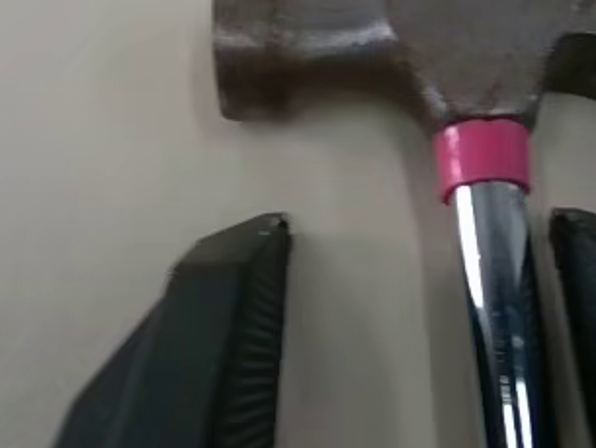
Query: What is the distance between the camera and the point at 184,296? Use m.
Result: 0.074 m
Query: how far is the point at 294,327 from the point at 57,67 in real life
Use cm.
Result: 5.1 cm
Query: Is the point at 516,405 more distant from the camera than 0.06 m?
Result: yes
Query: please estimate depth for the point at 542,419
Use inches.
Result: 3.3 in
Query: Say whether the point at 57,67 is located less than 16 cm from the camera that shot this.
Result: yes
